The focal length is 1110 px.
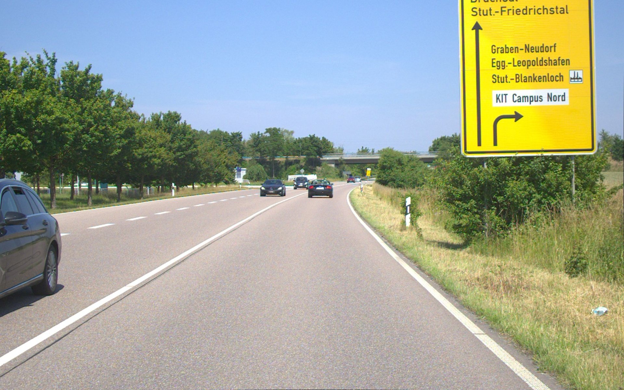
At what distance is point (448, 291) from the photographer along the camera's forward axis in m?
14.9

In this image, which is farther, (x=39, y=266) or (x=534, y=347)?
(x=39, y=266)

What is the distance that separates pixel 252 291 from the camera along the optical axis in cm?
1460

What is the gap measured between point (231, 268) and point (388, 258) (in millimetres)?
3706

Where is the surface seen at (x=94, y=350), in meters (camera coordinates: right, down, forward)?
(-1.85, 1.36, 9.54)

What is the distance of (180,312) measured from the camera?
1227cm

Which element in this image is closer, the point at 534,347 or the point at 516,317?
the point at 534,347

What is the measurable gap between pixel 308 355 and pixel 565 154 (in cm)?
1458

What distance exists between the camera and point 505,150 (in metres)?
22.7

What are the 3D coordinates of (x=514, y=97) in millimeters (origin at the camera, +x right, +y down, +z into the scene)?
(4165, -1898, 22706)

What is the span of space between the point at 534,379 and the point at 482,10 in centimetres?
1523

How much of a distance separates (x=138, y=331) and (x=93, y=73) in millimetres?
55865

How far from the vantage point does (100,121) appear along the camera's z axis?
210ft

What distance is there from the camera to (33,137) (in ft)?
175

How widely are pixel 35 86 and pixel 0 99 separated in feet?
32.2

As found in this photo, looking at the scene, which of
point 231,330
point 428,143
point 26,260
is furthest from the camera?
point 428,143

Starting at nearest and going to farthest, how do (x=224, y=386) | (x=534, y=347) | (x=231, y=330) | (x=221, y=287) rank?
(x=224, y=386), (x=534, y=347), (x=231, y=330), (x=221, y=287)

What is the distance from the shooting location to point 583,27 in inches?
890

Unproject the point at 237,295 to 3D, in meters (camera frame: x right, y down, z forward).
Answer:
(-0.92, 1.31, 14.07)

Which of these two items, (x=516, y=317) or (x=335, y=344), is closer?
(x=335, y=344)

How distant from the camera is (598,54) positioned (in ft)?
74.3

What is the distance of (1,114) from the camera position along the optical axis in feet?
151

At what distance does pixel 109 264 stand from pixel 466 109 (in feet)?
27.0
